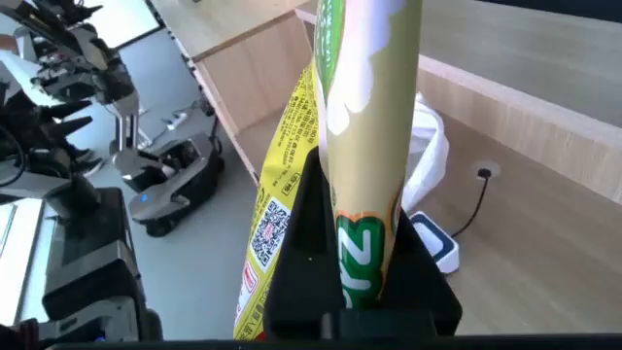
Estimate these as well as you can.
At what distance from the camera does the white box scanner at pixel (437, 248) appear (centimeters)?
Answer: 53.8
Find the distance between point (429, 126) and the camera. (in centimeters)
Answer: 63.4
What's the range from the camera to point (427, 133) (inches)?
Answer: 25.8
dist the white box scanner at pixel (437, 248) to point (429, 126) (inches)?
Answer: 9.5
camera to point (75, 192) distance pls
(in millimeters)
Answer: 710
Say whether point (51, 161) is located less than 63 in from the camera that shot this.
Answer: yes
